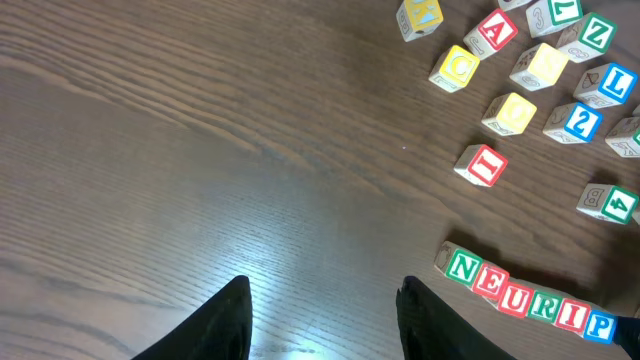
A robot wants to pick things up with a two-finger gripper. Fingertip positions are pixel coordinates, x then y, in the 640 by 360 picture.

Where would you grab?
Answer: [[457, 192], [492, 137]]

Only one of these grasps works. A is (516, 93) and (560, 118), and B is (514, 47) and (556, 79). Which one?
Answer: B

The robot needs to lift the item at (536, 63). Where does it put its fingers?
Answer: [[491, 77], [571, 65]]

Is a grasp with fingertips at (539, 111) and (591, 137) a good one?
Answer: Yes

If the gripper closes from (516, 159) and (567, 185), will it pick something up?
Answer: No

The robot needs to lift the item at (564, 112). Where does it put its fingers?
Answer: [[556, 97], [574, 150]]

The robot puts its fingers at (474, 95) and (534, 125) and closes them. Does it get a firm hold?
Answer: Yes

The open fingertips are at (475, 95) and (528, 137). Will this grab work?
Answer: Yes

